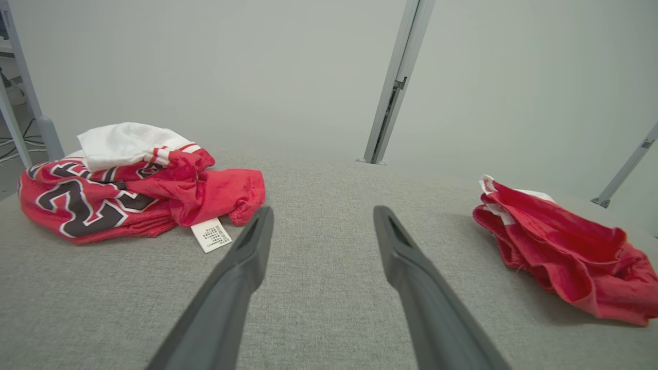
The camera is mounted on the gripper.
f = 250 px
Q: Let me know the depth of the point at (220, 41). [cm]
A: 65.7 centimetres
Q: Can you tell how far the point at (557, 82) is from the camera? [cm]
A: 76.2 centimetres
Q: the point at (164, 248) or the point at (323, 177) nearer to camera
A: The point at (164, 248)
